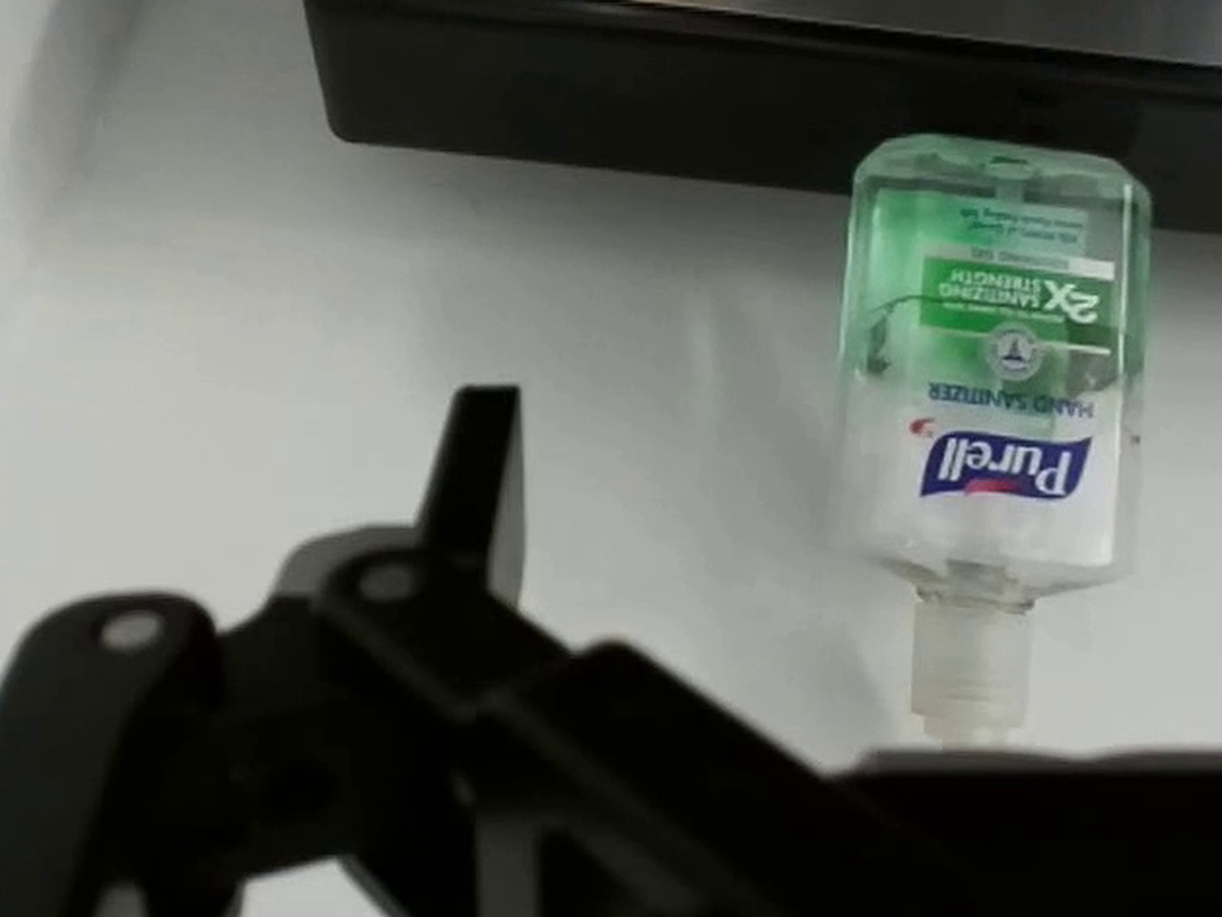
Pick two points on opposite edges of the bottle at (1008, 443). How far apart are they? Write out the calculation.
Physical span: about 7.0 cm
Edge pixels: (836, 433), (1135, 451)
Span in pixels = sqrt((1135 - 836)^2 + (451 - 433)^2) = 300 px
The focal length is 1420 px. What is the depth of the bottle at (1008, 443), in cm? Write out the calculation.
Depth = focal length * physical span / span in pixels = 1420 * 7.0 / 300 = 33.1 cm
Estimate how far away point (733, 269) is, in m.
0.437
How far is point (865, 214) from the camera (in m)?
0.351
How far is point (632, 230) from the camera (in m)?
0.443
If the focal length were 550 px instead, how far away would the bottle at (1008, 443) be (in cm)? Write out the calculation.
Depth = focal length * physical span / span in pixels = 550 * 7.0 / 300 = 12.8 cm
